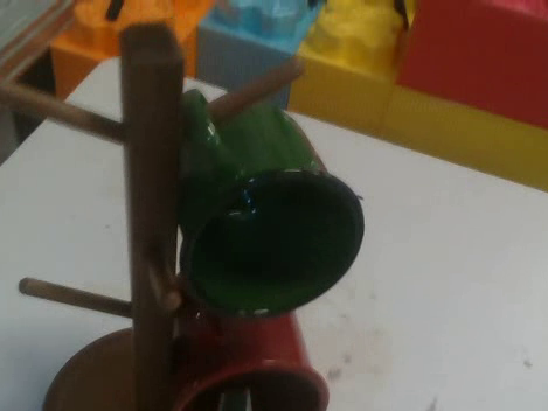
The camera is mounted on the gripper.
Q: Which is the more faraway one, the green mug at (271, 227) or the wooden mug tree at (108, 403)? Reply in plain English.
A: Of the two, the green mug at (271, 227) and the wooden mug tree at (108, 403), the farther is the wooden mug tree.
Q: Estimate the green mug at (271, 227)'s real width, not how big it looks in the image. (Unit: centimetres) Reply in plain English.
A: Side to side, the width of the green mug at (271, 227) is about 8.7 centimetres.
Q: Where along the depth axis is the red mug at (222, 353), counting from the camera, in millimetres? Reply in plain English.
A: The red mug at (222, 353) appears at a camera distance of 421 millimetres.
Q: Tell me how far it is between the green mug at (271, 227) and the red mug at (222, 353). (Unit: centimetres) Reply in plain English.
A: The green mug at (271, 227) and the red mug at (222, 353) are 8.4 centimetres apart.
